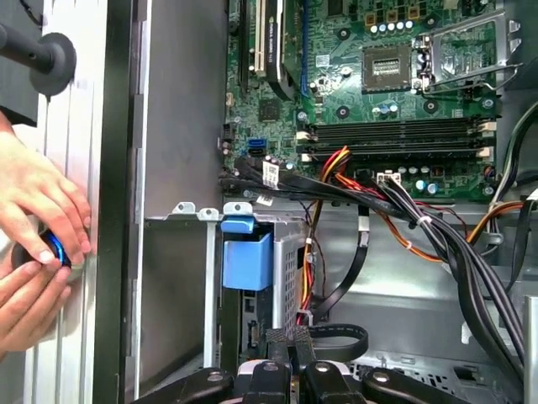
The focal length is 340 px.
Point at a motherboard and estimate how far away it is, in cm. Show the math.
Position in the image: (376, 77)
Edges: (225, 101), (498, 101)
Size in pixels = 498 - 225 = 273 px
True size: about 24.3 cm
Depth = focal length * true size / size in pixels = 340 * 24.3 / 273 = 30.3 cm
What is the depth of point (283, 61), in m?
0.255
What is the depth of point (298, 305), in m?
0.243
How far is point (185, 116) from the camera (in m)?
0.275
